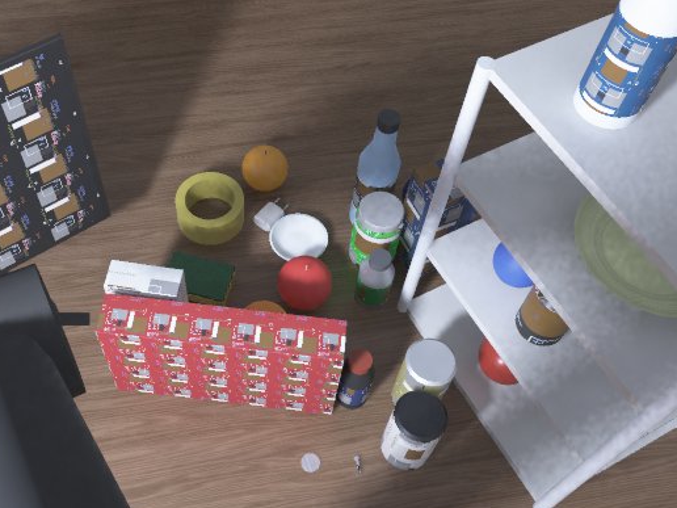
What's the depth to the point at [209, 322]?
36.7 in
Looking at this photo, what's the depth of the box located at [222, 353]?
36.8 in
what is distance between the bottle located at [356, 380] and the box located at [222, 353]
7.2 in
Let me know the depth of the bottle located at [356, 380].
39.7 in
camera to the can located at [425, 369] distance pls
39.0 in
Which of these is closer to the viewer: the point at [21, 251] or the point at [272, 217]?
the point at [21, 251]
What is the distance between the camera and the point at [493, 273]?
40.0 in
